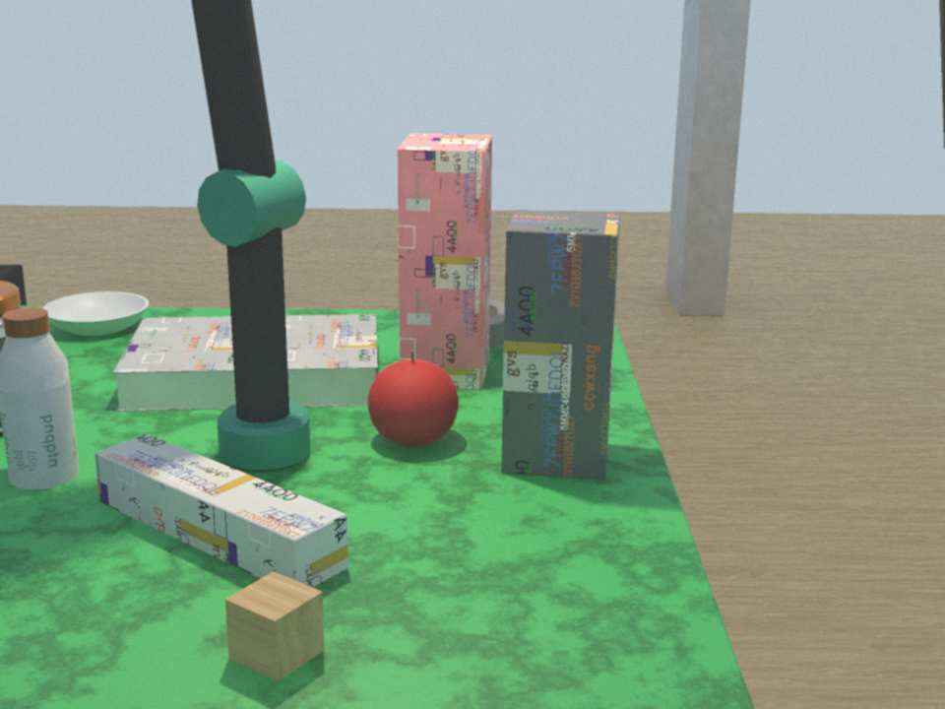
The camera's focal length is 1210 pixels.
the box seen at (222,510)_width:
2 inches
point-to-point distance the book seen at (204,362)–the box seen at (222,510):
11 inches
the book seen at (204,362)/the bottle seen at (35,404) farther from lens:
the book
